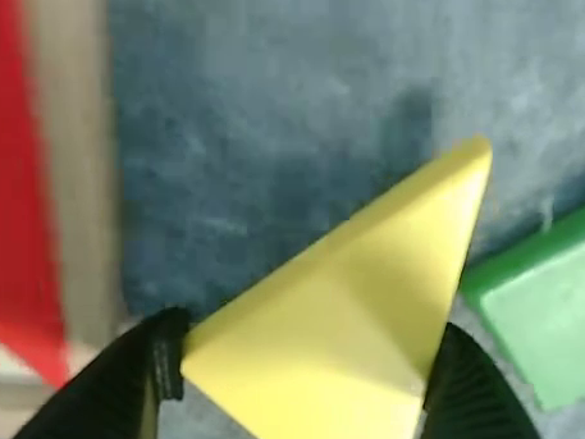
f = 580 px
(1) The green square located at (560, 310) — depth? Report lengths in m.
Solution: 0.109 m
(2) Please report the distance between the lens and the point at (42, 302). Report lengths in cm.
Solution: 11.2 cm
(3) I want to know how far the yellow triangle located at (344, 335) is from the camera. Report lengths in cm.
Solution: 10.6 cm
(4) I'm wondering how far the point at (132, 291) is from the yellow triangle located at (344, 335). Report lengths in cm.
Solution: 4.7 cm
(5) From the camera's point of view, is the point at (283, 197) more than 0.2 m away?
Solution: no
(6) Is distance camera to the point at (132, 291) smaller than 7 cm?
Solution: no
